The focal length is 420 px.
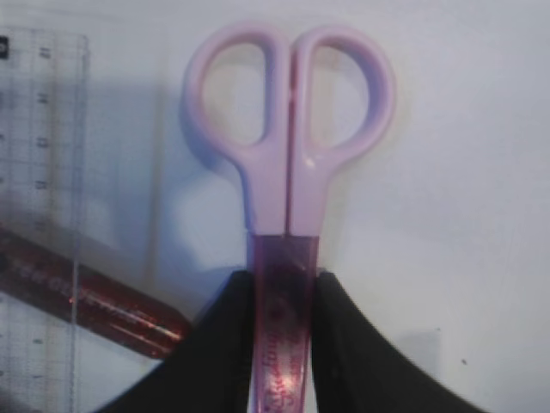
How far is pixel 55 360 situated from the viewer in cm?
11.1

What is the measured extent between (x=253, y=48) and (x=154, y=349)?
74mm

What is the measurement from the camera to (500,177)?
0.359ft

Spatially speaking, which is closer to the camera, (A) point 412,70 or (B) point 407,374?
(B) point 407,374

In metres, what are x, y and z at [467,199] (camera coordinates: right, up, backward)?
(0.050, -0.002, -0.110)

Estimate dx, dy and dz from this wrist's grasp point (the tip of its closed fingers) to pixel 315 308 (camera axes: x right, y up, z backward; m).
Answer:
(0.008, 0.003, 0.017)

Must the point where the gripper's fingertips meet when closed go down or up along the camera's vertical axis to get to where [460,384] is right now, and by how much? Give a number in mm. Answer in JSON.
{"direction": "down", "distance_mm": 23}

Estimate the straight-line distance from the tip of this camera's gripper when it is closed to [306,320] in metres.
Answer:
0.012

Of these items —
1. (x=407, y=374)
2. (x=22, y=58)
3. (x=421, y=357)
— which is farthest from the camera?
(x=421, y=357)

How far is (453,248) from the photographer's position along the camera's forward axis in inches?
4.39

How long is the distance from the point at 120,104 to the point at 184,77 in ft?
0.052

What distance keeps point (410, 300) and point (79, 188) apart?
0.089 m

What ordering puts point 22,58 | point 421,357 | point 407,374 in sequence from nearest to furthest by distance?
point 407,374 → point 22,58 → point 421,357

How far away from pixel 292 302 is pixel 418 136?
2.06 inches

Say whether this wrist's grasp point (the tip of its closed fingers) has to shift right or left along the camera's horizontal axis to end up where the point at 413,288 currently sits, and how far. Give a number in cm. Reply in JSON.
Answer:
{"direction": "right", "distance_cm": 3.4}

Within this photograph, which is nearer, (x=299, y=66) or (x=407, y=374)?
(x=407, y=374)

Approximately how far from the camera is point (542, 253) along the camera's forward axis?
0.374ft

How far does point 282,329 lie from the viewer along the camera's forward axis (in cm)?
11.0

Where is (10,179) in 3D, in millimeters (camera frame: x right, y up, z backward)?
(-61, 3, -98)

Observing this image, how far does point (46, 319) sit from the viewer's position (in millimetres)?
107

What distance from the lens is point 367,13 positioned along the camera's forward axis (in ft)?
0.323

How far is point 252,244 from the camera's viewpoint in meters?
0.106

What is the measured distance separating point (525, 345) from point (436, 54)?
3.30 inches

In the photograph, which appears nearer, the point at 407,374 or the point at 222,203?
the point at 407,374

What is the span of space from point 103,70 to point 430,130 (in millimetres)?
79

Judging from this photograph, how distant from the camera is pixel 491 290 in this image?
0.378 ft

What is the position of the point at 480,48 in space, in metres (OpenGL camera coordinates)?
(0.049, 0.034, -0.102)
